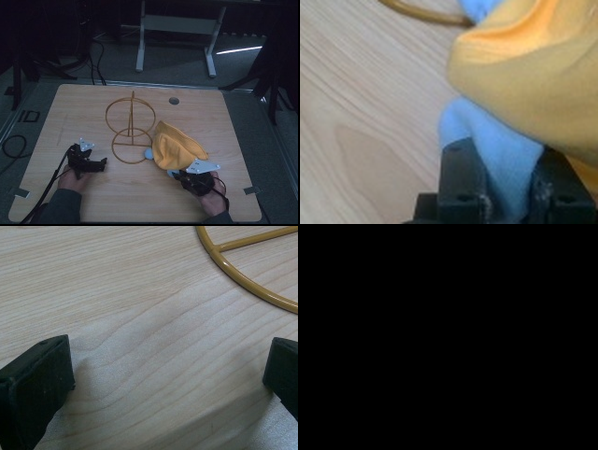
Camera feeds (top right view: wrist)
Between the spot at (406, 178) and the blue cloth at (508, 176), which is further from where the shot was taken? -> The spot at (406, 178).
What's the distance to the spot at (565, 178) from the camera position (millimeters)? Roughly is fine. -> 85 millimeters.
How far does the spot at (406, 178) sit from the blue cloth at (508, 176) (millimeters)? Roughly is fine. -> 79 millimeters.
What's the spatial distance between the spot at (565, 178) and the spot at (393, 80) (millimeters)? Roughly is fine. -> 129 millimeters.
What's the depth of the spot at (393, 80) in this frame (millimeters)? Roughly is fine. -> 200 millimeters.
